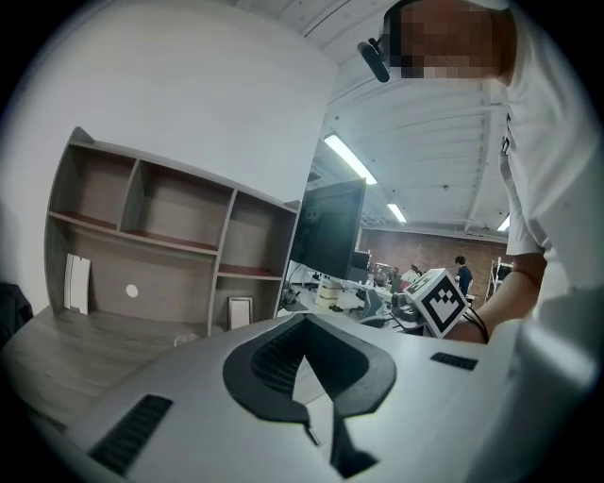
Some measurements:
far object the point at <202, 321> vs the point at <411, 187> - The point at <411, 187>.
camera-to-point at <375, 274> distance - 2.26 metres.
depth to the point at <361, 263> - 2.38 metres.
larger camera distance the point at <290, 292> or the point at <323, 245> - The point at <290, 292>.
